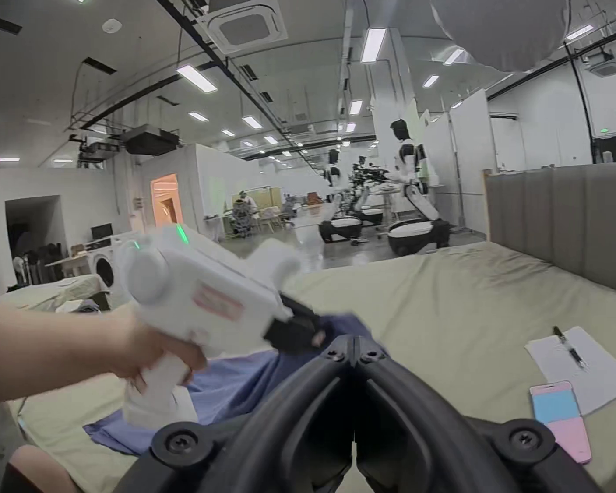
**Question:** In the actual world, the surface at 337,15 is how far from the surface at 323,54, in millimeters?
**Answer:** Roughly 1794 millimeters in a straight line.

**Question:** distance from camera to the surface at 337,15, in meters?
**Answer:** 4.221 meters.

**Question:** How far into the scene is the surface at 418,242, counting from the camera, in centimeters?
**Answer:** 248.4 centimeters or so.

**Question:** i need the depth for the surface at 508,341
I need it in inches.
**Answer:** Maybe 14.8 inches.

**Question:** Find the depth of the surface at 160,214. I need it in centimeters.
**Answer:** 746.2 centimeters or so.

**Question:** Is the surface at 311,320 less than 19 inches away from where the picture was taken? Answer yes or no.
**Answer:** yes

